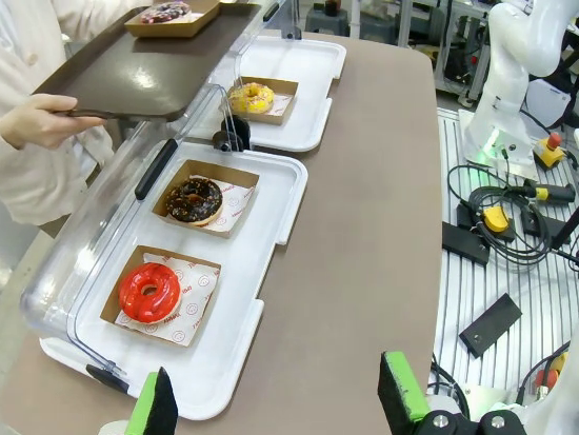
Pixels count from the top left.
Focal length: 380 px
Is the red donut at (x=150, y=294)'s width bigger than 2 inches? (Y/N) Y.
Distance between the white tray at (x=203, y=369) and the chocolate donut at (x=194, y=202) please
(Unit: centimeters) Approximately 26.9 centimeters.
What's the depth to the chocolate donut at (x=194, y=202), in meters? Approximately 0.613 meters.
